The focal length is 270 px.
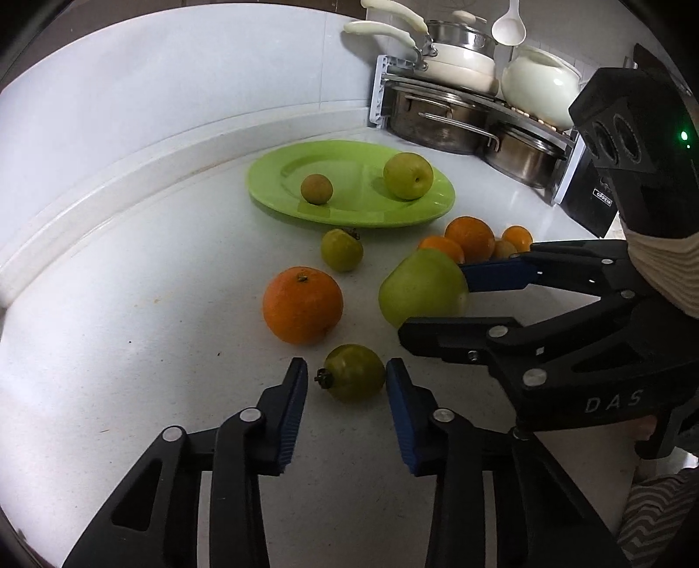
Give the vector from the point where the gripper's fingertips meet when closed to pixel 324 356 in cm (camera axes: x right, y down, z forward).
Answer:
(-1.2, -0.3, 0.8)

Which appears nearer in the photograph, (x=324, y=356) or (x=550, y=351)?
(x=550, y=351)

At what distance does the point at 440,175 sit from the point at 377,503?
1.027 ft

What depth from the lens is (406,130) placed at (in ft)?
1.392

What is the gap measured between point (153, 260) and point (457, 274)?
22.1cm

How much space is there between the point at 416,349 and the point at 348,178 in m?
0.224

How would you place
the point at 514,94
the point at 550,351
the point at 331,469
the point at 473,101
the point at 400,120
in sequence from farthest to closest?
the point at 400,120 → the point at 473,101 → the point at 514,94 → the point at 331,469 → the point at 550,351

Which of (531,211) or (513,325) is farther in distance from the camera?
(531,211)

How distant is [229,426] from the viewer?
0.067 metres

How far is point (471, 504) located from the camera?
0.041 m

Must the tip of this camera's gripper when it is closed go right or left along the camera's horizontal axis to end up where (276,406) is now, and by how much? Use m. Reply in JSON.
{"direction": "left", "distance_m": 0.023}

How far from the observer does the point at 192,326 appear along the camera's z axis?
142mm

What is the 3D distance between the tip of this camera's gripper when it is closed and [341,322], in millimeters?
31

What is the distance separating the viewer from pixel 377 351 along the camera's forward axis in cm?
14.4

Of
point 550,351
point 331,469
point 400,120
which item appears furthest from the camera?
point 400,120

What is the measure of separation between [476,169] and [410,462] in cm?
46.1

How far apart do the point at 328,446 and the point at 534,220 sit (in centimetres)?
35.7

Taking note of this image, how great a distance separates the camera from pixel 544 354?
0.227 ft

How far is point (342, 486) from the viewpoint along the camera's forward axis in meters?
0.095

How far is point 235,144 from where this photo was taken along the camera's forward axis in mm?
308

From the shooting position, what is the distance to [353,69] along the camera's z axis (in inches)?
14.69

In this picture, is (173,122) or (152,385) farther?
(173,122)

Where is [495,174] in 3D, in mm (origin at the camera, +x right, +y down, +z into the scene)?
(263, -217, 387)

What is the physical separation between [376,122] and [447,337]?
0.524 metres

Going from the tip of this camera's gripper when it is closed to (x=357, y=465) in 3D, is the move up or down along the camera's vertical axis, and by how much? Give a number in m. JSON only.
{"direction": "down", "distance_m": 0.040}

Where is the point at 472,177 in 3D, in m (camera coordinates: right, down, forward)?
(0.192, -0.182, 0.348)

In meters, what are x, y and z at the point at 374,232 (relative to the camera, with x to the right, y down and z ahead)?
(0.023, -0.052, 0.215)
